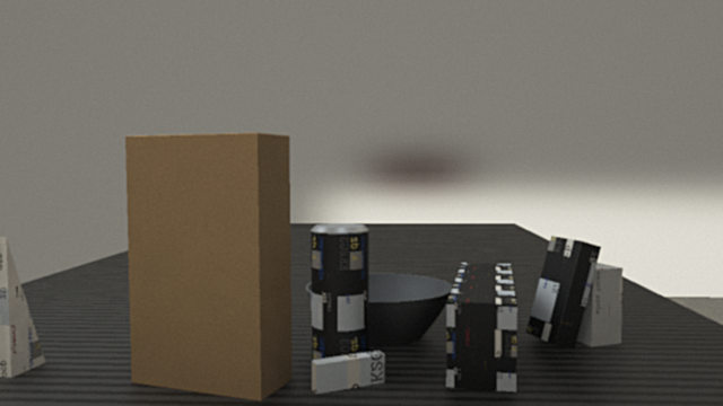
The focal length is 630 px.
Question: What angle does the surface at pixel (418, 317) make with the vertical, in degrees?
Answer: 31

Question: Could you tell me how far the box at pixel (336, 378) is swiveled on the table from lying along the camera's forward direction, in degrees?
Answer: 65

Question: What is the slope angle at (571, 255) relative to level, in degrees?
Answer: 74

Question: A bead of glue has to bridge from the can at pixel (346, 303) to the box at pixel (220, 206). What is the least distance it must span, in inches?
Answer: 1

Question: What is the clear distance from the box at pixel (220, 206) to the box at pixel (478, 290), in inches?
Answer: 5

